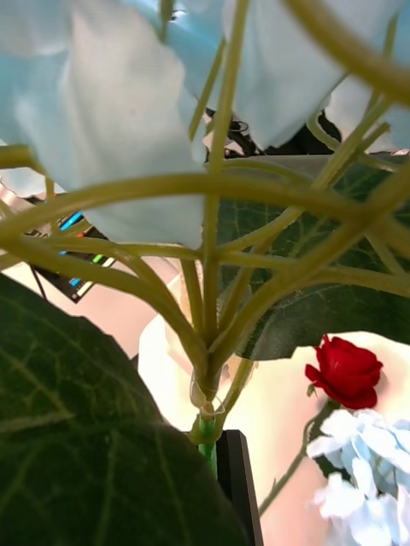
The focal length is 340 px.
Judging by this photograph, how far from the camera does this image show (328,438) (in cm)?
32.1

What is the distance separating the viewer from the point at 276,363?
54.6 cm

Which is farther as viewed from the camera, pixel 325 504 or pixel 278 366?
pixel 278 366

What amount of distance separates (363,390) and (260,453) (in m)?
0.165

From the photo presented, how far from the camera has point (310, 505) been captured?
0.362 meters

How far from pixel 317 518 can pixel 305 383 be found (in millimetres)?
167

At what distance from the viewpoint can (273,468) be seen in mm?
422

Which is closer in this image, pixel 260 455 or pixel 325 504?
pixel 325 504

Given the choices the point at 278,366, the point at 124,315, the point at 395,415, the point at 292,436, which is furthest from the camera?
the point at 124,315

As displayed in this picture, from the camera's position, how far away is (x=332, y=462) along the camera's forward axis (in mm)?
298

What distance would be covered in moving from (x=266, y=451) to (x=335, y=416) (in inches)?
5.66

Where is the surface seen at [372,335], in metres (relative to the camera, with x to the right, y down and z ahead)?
(0.234, 0.084, 0.453)

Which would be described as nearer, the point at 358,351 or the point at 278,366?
the point at 358,351

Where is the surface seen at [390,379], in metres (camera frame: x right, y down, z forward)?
(0.225, 0.125, 0.394)

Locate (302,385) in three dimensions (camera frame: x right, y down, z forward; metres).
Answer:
(0.146, 0.159, 0.480)

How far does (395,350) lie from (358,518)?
234 millimetres

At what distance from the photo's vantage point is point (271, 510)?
1.276 ft

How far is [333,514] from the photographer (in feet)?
0.809

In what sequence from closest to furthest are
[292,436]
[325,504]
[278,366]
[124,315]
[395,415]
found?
[325,504] → [395,415] → [292,436] → [278,366] → [124,315]

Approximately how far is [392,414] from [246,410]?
0.218 meters

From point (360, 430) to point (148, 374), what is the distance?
0.614m

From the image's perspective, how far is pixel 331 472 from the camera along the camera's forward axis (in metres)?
0.295

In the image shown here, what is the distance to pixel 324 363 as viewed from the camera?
0.404 metres
